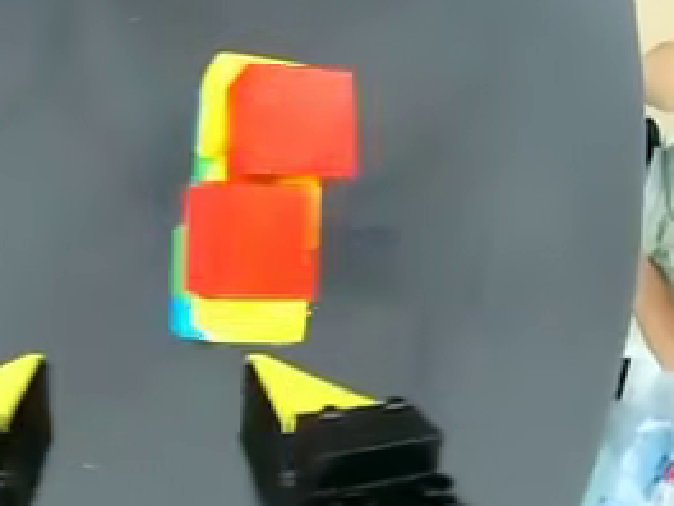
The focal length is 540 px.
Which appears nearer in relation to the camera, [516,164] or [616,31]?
[516,164]

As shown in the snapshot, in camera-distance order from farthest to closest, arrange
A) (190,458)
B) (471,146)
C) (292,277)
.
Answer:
(471,146) > (190,458) > (292,277)

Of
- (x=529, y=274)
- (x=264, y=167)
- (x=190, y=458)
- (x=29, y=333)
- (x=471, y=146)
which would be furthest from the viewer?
(x=529, y=274)

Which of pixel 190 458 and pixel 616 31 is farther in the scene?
pixel 616 31

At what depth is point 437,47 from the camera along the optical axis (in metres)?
0.30

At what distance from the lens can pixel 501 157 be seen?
0.32m

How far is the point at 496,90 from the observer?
1.032 feet

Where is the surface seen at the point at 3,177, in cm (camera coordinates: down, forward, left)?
(-3.1, 20.3, 14.5)

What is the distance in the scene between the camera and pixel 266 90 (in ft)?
0.43

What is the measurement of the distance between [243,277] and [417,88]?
7.29 inches

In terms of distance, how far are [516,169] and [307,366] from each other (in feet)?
0.56

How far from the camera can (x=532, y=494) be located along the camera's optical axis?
1.116 feet

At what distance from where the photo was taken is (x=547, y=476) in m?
0.34

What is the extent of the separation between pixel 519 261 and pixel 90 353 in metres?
0.24

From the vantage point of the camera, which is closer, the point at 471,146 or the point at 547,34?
the point at 471,146

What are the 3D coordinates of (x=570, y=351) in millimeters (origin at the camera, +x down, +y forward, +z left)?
(70, 345, -165)

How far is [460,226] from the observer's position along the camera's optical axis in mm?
301

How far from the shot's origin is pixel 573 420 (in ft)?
1.15

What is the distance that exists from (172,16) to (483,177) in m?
0.19

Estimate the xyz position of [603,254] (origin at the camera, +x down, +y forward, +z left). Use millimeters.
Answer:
(8, 358, -196)

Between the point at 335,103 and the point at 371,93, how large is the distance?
0.479ft

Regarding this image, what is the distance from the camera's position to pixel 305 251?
15.4cm

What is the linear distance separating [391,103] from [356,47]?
1.39 inches
